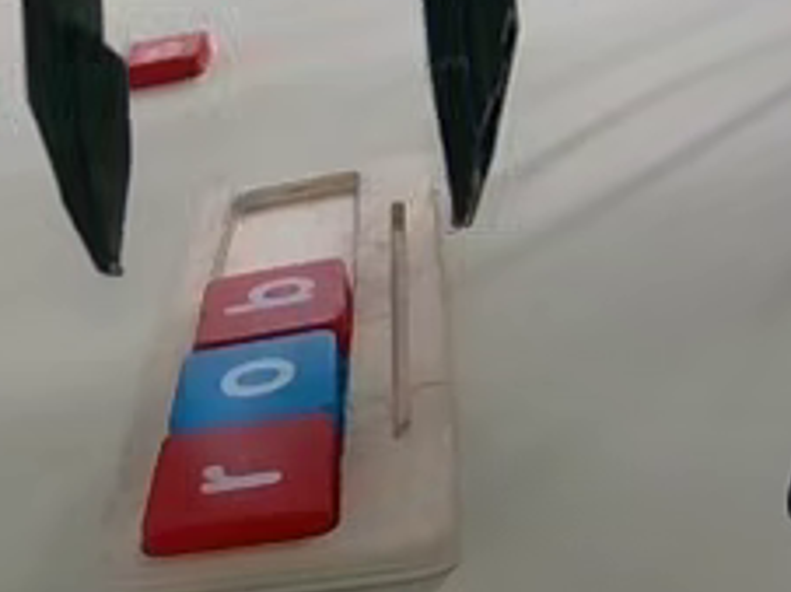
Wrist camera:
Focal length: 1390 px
If someone viewed this photo upside down, would the blue block at (267,380) look lower than the red tile at (229,488) to them?
1) no
2) yes
-> 2
Scanning this image left to right, as in English, would you reach the red tile at (229,488) before or after the centre?
1) after
2) before
-> 2
